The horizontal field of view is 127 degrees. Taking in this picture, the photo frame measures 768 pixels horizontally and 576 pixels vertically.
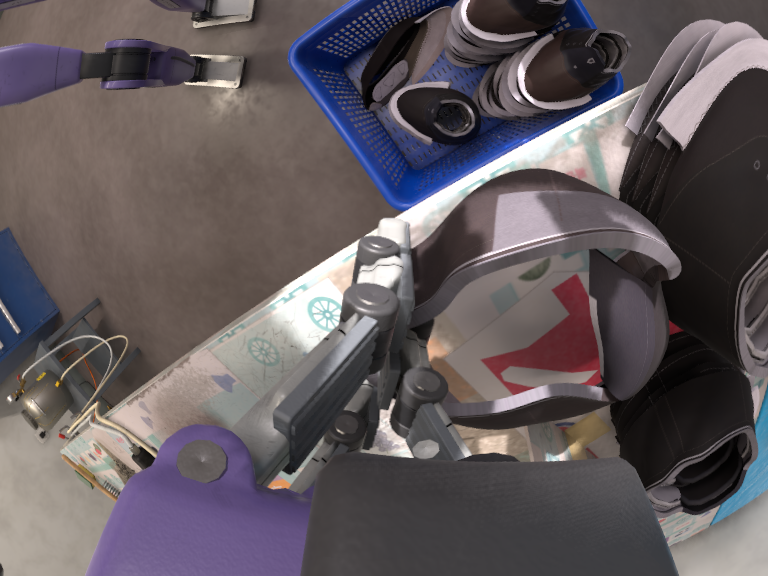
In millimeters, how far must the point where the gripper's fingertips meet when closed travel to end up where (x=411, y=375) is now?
53

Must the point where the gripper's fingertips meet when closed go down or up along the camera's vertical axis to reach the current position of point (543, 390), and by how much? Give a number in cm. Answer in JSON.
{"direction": "down", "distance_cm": 3.4}

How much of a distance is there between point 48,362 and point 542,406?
70.87 inches

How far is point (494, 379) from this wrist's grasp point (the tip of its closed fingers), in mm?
157

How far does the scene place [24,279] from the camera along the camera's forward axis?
1247mm

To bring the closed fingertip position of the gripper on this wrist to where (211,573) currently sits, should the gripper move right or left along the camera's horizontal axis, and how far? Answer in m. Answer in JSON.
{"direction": "left", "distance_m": 0.021}

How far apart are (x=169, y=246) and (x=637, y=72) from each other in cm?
164.7

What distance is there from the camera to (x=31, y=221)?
3.780 ft

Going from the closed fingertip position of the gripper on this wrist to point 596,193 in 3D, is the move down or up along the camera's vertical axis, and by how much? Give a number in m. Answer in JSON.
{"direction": "up", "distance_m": 0.046}

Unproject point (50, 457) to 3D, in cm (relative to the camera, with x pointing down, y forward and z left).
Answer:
(106.6, 124.9, 209.7)

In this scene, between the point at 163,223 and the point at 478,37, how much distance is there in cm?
115.3

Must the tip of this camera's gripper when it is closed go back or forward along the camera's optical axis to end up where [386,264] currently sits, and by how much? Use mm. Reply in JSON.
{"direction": "back", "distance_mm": 44}

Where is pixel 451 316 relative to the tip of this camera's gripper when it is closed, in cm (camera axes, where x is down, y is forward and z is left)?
(1.0, 8.8, -4.7)

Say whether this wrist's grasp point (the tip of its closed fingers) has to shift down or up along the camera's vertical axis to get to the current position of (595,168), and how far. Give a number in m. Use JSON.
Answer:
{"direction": "up", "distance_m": 0.084}

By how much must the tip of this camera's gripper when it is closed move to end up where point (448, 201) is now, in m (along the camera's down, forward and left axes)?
(-0.062, 0.049, -0.038)

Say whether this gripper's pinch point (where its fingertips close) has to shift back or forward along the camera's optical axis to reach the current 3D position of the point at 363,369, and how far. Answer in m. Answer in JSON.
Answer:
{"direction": "back", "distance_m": 0.072}

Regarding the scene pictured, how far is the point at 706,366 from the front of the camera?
0.176 m

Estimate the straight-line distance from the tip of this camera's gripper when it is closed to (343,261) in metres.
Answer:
0.087

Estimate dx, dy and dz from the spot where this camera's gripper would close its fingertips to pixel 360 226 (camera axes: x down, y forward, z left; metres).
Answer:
(-0.190, 0.844, 0.070)

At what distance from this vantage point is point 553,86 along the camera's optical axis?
46.0 cm
